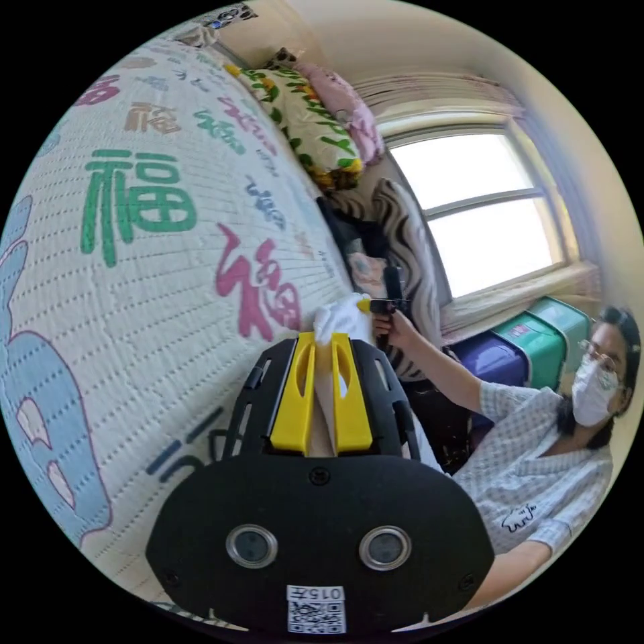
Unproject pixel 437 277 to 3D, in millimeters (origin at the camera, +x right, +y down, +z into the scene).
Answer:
(792, -363, 1182)

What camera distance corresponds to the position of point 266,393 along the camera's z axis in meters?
0.079

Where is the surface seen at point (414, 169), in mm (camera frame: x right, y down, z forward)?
(733, -1309, 1115)

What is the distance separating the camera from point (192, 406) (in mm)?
83

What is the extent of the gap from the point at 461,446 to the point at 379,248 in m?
1.116

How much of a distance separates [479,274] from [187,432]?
182.6cm

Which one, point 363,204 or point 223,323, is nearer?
point 223,323

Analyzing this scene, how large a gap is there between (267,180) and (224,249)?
214mm

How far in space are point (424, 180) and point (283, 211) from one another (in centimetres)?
158.1

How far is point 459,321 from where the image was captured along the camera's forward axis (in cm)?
104.2

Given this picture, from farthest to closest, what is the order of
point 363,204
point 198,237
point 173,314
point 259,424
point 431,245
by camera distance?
point 431,245, point 363,204, point 198,237, point 173,314, point 259,424

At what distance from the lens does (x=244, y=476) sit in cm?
4.3

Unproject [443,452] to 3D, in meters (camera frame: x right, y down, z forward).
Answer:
(0.651, 0.689, 0.792)

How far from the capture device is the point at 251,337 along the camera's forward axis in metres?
0.141

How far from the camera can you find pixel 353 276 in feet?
2.063

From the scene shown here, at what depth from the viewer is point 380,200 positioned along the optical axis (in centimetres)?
82.2

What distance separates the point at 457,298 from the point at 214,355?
5.033 feet

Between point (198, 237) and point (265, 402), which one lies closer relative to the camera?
point (265, 402)

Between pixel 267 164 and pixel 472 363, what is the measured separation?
1.191 metres

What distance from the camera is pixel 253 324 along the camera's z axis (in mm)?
147

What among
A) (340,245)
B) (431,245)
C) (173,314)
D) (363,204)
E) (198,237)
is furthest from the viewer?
(431,245)

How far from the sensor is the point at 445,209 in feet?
3.750

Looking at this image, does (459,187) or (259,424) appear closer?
(259,424)
